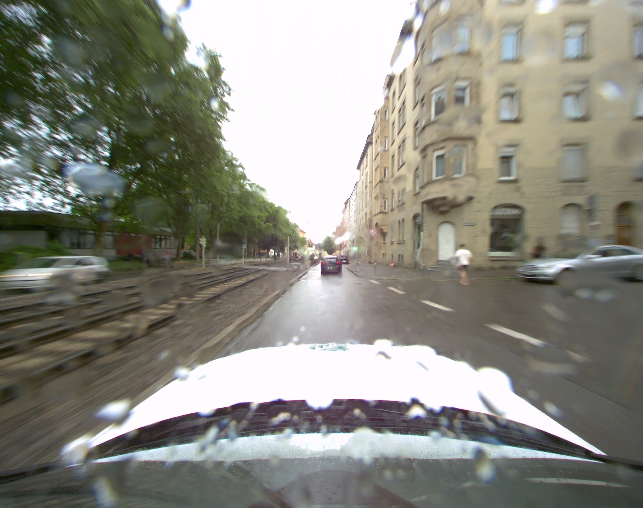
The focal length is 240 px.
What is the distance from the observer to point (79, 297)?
8.45 meters

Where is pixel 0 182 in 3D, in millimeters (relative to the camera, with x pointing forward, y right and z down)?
(22123, -29900, -6361)

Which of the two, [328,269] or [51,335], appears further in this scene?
[328,269]

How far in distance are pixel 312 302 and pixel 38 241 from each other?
3035cm

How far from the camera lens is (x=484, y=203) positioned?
1389 cm

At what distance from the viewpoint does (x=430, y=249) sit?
50.7 ft

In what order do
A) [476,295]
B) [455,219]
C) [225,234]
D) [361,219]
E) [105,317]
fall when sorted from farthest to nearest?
[225,234] > [361,219] > [455,219] > [476,295] > [105,317]

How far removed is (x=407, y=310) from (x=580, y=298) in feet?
16.7

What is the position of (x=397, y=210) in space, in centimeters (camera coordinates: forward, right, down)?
(2248, 669, -389)

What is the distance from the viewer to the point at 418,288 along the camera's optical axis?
32.5ft

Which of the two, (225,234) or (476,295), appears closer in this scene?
(476,295)

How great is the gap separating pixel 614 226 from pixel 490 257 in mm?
6978

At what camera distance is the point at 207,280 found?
15.4 metres

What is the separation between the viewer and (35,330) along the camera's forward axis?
510cm

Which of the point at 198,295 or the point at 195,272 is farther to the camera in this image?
the point at 195,272

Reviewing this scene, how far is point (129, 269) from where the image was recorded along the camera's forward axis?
20.1m

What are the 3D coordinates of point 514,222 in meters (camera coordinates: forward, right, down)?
(15.58, 12.21, -1.91)

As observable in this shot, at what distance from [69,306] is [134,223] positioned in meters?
32.9

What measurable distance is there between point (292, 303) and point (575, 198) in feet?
55.5

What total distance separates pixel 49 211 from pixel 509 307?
36.9m

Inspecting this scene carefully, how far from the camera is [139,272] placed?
20719 millimetres

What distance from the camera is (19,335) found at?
4.75 meters

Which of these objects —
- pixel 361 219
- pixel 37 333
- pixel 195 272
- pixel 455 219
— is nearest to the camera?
pixel 37 333
